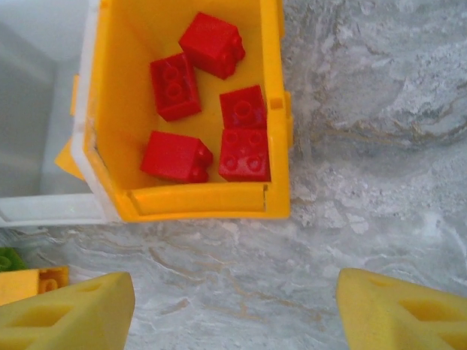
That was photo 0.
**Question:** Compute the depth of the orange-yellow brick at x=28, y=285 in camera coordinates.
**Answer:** approx. 219 millimeters

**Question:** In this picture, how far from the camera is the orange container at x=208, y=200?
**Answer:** approx. 193 millimeters

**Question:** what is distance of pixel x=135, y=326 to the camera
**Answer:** approx. 226 millimeters

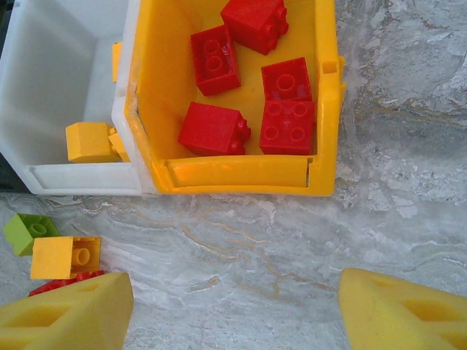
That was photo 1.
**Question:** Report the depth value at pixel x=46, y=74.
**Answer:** approx. 247 millimeters

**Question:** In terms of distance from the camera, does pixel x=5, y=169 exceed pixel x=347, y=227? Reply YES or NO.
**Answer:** YES

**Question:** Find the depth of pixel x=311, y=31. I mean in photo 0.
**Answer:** approx. 248 millimeters

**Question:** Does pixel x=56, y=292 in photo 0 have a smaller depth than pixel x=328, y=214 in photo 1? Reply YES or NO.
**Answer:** YES

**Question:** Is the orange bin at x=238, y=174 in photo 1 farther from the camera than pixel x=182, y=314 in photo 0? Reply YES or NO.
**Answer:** NO

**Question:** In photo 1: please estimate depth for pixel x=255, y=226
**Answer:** approx. 217 millimeters

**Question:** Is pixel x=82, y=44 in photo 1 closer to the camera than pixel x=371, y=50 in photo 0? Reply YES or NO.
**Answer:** NO

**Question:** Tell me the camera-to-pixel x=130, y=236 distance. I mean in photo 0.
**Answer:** approx. 244 millimeters

